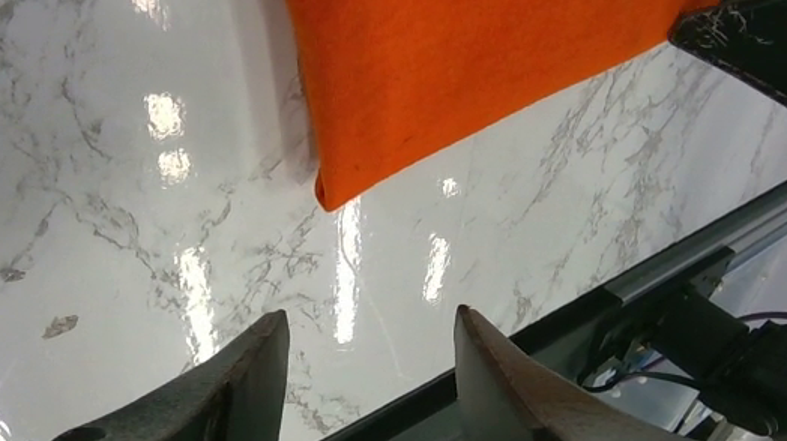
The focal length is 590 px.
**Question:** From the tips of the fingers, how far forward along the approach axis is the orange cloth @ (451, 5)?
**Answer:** 3.5 in

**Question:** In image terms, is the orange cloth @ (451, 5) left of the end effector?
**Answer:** No

